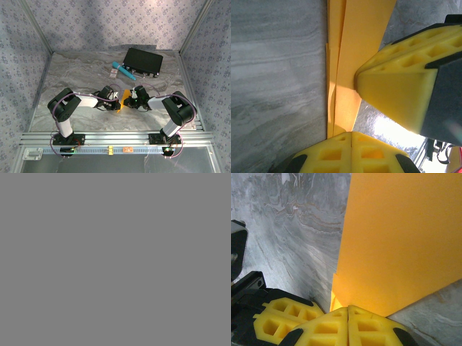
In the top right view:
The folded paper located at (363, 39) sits 64 mm from the gripper's fingertips.
